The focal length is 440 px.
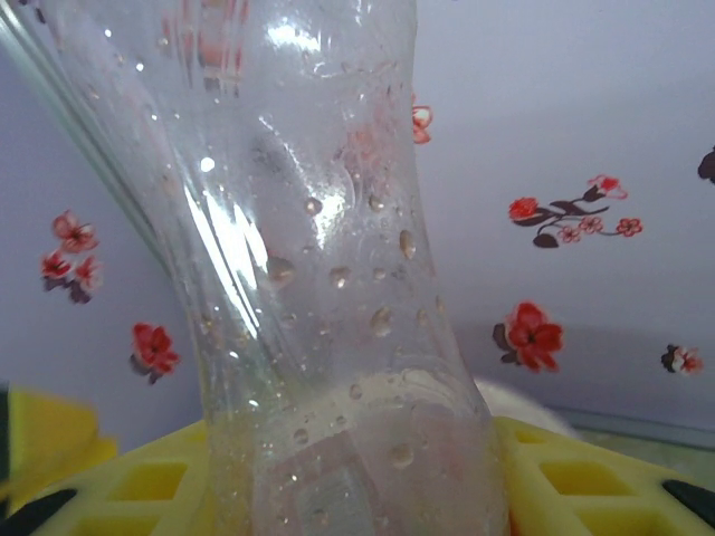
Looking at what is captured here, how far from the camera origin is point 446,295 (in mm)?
569

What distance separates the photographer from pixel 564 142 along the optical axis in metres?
0.394

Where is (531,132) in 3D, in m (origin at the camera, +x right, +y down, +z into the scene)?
(0.158, -0.127, 0.402)

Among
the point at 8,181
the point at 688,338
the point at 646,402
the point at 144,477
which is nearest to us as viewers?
the point at 144,477

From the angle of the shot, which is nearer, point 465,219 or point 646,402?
point 465,219

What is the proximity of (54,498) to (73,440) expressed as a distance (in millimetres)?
161

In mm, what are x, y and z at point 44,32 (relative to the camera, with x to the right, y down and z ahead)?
(-437, -326, 595)

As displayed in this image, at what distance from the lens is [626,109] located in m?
0.357

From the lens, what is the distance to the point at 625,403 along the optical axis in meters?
0.537

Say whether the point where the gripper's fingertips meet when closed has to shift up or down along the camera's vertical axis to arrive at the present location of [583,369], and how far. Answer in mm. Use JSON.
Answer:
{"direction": "down", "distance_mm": 88}

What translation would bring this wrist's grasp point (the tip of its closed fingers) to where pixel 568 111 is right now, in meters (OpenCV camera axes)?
(0.179, -0.174, 0.284)

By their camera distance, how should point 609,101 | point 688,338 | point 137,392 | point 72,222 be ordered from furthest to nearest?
point 137,392 → point 72,222 → point 688,338 → point 609,101

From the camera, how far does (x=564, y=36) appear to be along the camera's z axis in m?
0.346

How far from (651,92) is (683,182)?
85 mm

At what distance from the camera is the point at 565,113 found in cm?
37.9

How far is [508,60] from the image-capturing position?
375mm

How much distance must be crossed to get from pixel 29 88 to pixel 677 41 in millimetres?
789

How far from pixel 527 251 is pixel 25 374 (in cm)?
71.1

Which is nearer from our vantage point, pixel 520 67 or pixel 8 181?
pixel 520 67

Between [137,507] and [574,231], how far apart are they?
45.9 cm

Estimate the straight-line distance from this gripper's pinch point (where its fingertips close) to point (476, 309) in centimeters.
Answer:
49.0

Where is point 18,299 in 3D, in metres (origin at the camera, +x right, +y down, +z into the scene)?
(-0.495, 0.045, 0.622)

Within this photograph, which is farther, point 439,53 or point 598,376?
point 598,376

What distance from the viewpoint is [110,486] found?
0.208 feet

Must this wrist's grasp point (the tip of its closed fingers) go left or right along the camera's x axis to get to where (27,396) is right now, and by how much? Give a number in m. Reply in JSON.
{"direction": "left", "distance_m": 0.143}

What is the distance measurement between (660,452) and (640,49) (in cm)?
42.9

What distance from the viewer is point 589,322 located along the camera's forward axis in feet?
1.621
